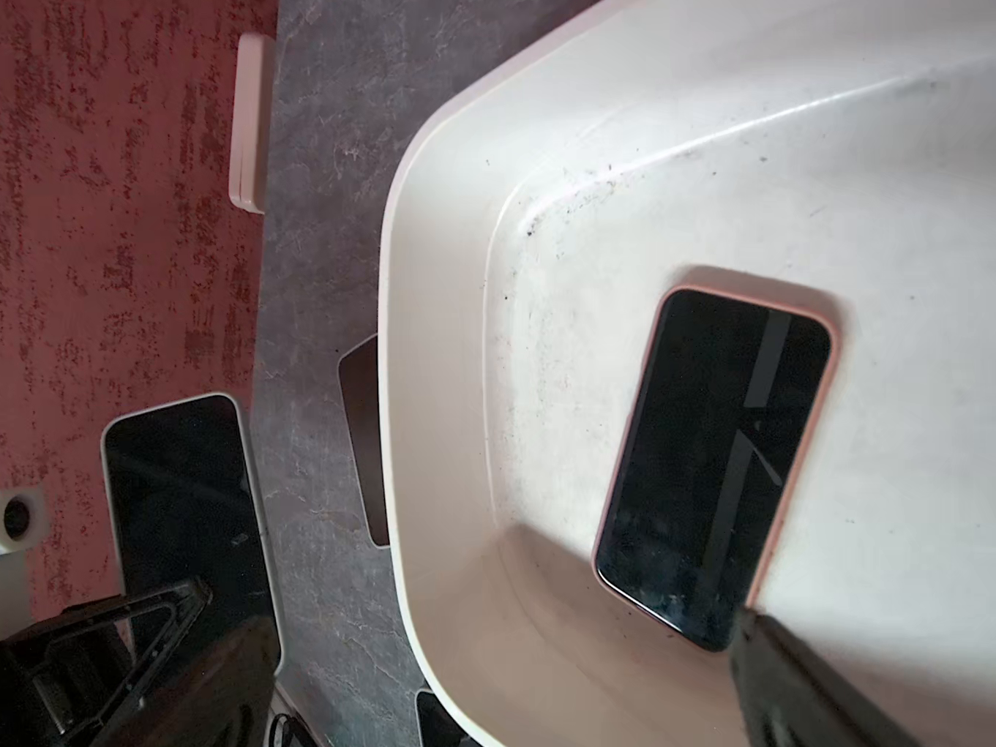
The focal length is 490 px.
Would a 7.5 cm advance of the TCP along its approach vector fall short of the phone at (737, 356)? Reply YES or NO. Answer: YES
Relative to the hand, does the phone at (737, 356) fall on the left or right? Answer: Right
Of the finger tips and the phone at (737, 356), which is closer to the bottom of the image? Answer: The finger tips
